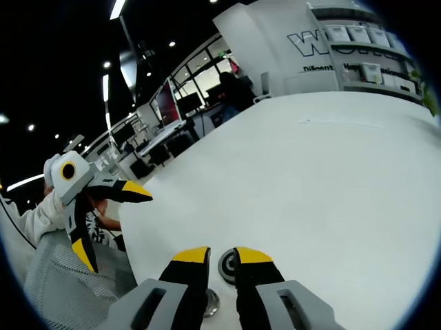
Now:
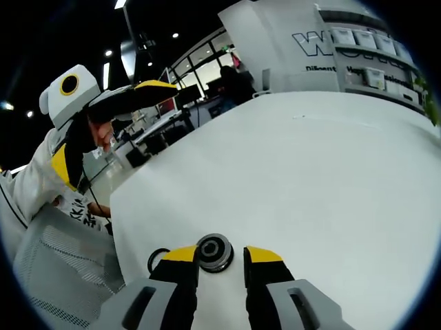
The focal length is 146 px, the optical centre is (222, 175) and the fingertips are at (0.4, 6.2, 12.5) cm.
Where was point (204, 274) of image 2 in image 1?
[224, 286]
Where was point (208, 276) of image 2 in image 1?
[228, 287]
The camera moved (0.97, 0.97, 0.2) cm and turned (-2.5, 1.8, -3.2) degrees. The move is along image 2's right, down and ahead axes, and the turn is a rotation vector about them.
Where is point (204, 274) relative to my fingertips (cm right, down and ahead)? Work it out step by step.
Match in image 1: (224, 286)
Lens distortion: significant, but it mostly cancels in the depth
With the camera's turn undone = (224, 286) rotated by (2.5, -1.8, 3.2) degrees = (214, 276)
Parallax in x = 214 - 204 = 10 px
Pixels from centre = 214 - 222 = -8 px
Depth = (focal length * move right - pixels from centre * move ahead) / parallax = (146 * 0.97 - (-8) * 0.2) / 10 = (141.62 - (-1.6)) / 10 = 143.22 / 10 = 14.3 cm
Right of the camera ≈ -2.1 cm
Down from the camera ≈ 11.8 cm
Offset = (right, down, depth) - fingertips = (-2.1, 11.8, 14.3) - (0.4, 6.2, 12.5) = (-2.5, 5.6, 1.8) cm
Is that point where the fingertips would close? no
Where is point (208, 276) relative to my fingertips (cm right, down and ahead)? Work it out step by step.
Match in image 1: (228, 287)
Lens distortion: too large to triangulate
Depth by eye ≈ 13.2 cm
Right of the camera ≈ -1.5 cm
Down from the camera ≈ 11.1 cm
Offset = (right, down, depth) - fingertips = (-1.5, 11.1, 13.2) - (0.4, 6.2, 12.5) = (-1.9, 4.9, 0.7) cm
Is that point where the fingertips would close? no
